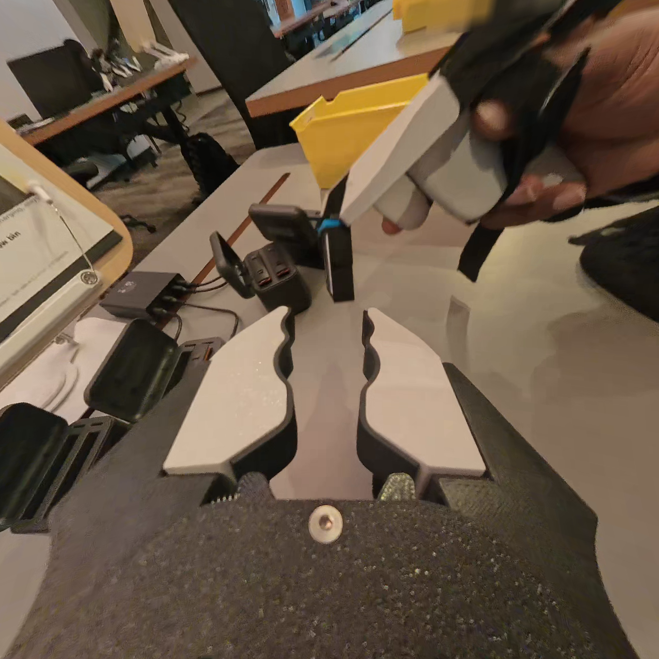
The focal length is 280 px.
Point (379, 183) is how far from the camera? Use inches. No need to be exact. Roughly 4 in.
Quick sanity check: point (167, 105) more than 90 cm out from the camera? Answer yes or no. Yes.
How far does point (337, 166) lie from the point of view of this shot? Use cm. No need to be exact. Roughly 43 cm.
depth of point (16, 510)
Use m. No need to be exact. Roughly 0.19 m.
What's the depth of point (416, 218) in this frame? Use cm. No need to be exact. Roughly 18 cm.
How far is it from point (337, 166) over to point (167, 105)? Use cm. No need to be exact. Roughly 182 cm.
